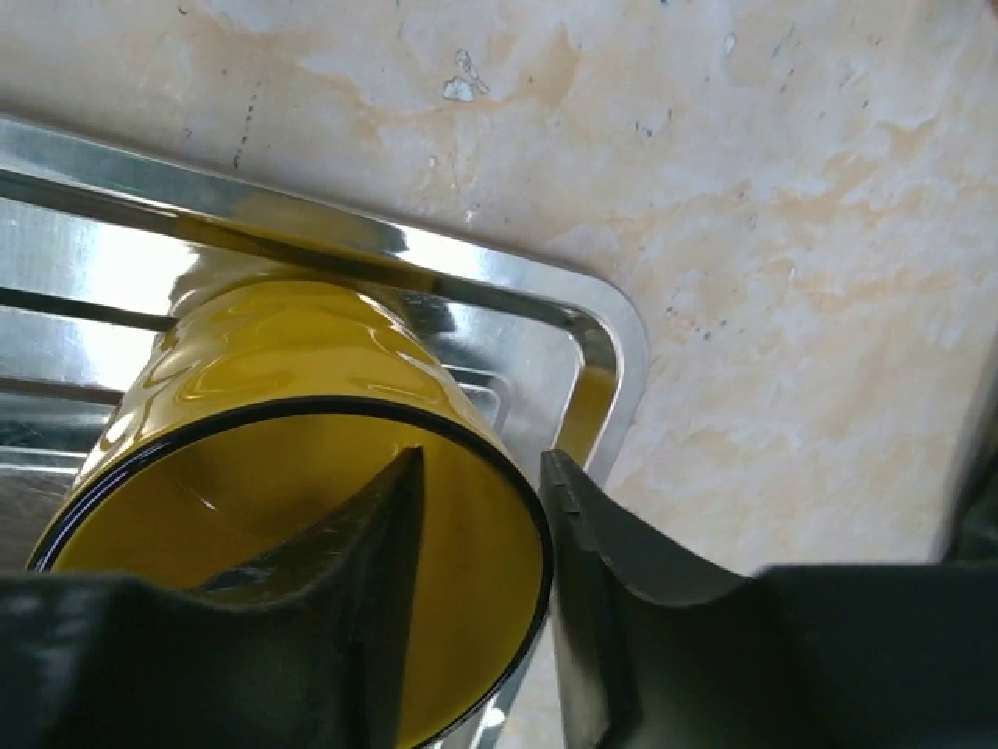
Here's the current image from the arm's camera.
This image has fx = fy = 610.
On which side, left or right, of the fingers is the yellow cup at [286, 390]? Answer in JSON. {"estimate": "left"}
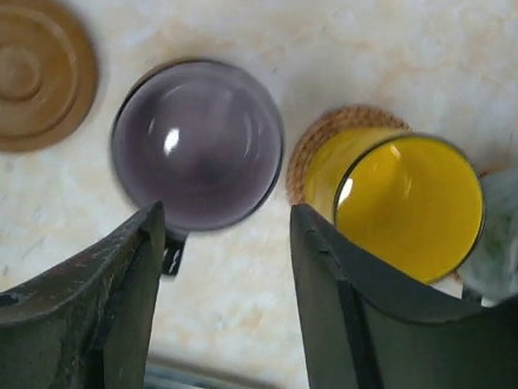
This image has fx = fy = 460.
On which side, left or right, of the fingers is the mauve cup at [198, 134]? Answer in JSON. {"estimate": "left"}
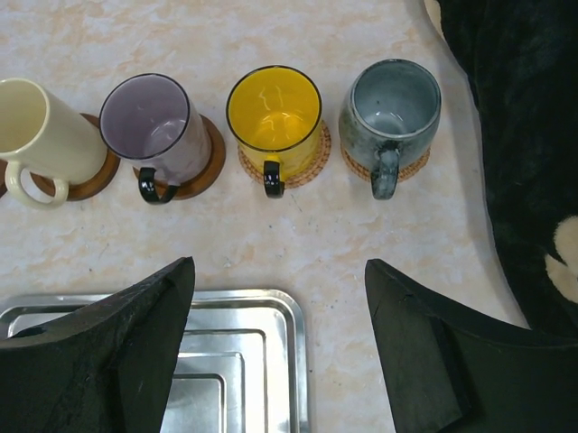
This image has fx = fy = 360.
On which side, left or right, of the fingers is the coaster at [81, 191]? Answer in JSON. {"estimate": "left"}
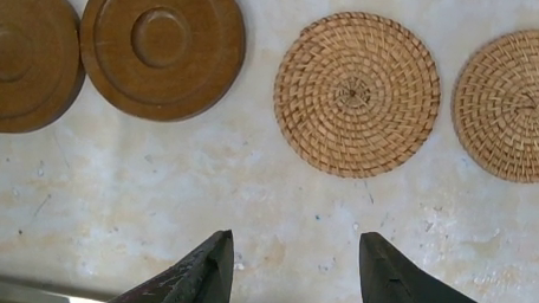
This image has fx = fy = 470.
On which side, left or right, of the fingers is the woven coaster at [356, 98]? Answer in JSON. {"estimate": "right"}
